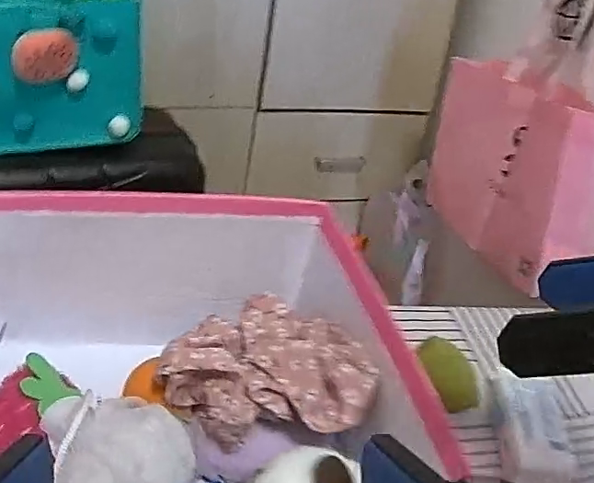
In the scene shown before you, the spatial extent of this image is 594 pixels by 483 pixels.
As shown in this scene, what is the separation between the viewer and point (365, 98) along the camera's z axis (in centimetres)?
121.6

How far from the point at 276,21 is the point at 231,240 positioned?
30.42 inches

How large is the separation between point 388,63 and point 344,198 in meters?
0.280

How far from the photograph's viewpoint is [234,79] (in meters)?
1.104

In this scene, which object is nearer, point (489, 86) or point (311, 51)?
point (489, 86)

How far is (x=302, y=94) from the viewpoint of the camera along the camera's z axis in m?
1.165

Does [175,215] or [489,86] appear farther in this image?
[489,86]

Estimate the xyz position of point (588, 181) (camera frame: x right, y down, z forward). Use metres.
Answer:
(0.385, -0.082, 0.842)

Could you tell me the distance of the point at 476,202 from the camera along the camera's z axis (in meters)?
1.012

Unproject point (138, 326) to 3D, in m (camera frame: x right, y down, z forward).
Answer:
(-0.095, 0.050, 0.401)

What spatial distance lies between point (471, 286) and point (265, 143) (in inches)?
16.98

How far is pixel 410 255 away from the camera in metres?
1.249

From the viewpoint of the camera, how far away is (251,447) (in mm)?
312

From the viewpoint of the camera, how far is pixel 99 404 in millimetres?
276

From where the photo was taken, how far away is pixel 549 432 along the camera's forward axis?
403 mm

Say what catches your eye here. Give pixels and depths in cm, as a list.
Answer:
- floral pink cloth (275,363): 31.3 cm
- red strawberry toy (13,409): 30.8 cm
- grey-white plush (119,465): 26.6 cm
- green soft ball (450,368): 42.2 cm
- pink box (142,204): 35.9 cm
- pink paper bag (514,179): 92.5 cm

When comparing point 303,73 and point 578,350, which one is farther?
point 303,73

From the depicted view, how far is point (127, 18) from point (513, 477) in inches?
26.43
